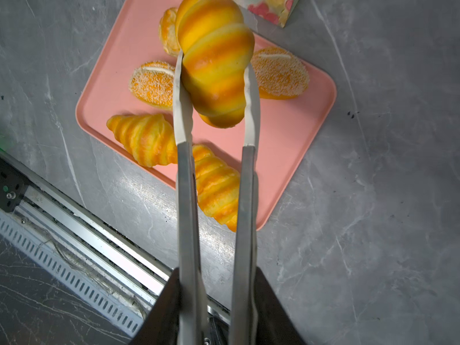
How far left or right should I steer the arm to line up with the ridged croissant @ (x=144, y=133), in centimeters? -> Roughly 10.5 cm to the left for the ridged croissant @ (x=144, y=133).
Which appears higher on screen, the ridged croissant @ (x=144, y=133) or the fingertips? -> The ridged croissant @ (x=144, y=133) is higher in the picture.
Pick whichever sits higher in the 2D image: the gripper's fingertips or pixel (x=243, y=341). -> In the 2D image, the gripper's fingertips appear higher than pixel (x=243, y=341).
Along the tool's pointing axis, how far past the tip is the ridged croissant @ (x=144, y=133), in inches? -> Approximately 8.8 in.
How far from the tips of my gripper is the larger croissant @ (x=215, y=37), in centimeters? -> Around 11.9 cm to the larger croissant @ (x=215, y=37).
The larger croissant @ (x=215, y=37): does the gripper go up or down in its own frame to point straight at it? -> In the gripper frame, pointing straight at the larger croissant @ (x=215, y=37) requires the gripper to move up.
